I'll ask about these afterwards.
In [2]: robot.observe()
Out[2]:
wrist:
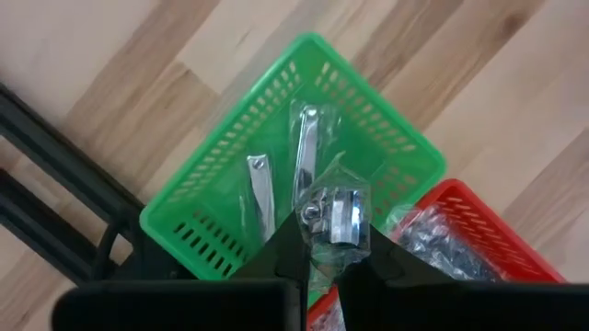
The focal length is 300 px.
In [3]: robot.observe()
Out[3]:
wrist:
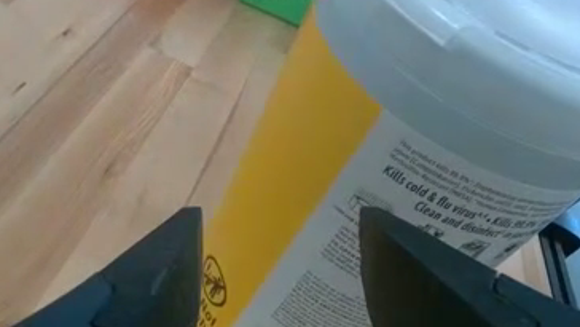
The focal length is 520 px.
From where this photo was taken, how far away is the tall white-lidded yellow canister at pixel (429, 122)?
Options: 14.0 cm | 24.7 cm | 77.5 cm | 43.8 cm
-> 14.0 cm
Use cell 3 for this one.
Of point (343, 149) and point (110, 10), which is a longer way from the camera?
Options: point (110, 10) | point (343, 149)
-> point (110, 10)
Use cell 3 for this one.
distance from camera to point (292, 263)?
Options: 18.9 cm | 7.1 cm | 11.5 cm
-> 18.9 cm
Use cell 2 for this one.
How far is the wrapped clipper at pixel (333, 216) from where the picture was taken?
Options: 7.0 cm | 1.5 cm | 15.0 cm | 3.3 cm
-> 7.0 cm
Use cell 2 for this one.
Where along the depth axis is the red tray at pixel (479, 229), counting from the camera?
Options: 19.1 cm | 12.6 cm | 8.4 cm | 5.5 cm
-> 19.1 cm
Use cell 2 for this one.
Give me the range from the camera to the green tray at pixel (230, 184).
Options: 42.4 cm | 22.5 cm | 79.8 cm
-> 22.5 cm
